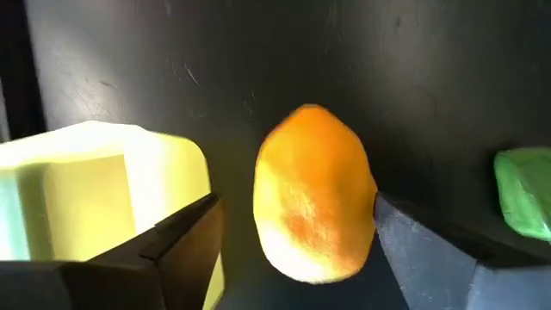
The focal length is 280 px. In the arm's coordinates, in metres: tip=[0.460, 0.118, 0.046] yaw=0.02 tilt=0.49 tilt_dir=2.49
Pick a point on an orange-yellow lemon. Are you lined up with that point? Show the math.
Orange-yellow lemon: at (315, 195)
Spot straight below the gripper: (303, 206)
Error right in the picture ≈ 0.005 m
Error up in the picture ≈ 0.005 m
Picture right, in the arm's axes = (cos(yaw), sin(yaw)) = (cos(0.02), sin(0.02)) = (1.000, 0.020)
Picture up, in the arm's axes = (-sin(yaw), cos(yaw)) = (-0.020, 1.000)
Move = error right × picture right + error up × picture up = 0.005 × (1.000, 0.020) + 0.005 × (-0.020, 1.000) = (0.005, 0.005) m
New position = tip + move = (0.460, 0.118) + (0.005, 0.005) = (0.465, 0.123) m
Length of the move = √(0.005² + 0.005²) = 0.007 m
Lined up (within 0.02 m)? 0.007 < 0.02, so yes
